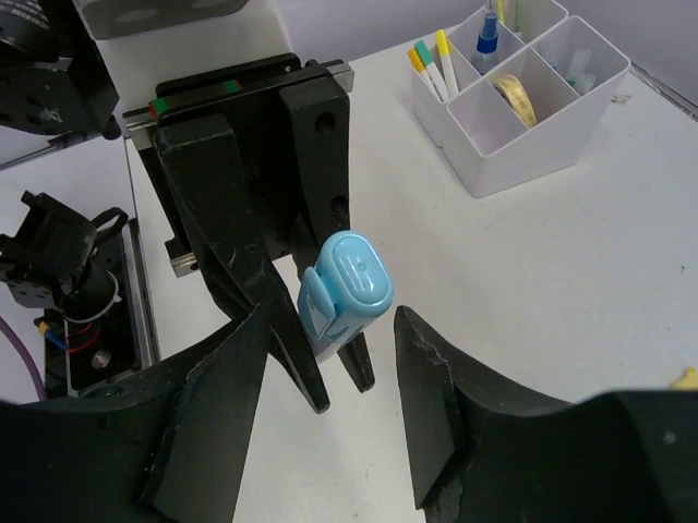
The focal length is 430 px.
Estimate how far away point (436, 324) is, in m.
0.431
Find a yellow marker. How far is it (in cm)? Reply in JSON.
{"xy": [442, 43], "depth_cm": 51.7}
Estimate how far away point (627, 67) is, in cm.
40.3
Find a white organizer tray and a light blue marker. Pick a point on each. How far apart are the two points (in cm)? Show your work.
White organizer tray: pixel (543, 147), depth ≈ 46.0 cm
Light blue marker: pixel (347, 289), depth ≈ 10.5 cm
Gap in the image plane ≈ 25.1 cm
Depth gap = 46.0 − 10.5 = 35.5 cm
Straight-line distance = √(gap in the image plane² + depth gap²) = √(25.1² + 35.5²) = 43.5 cm
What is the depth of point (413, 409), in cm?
10.6
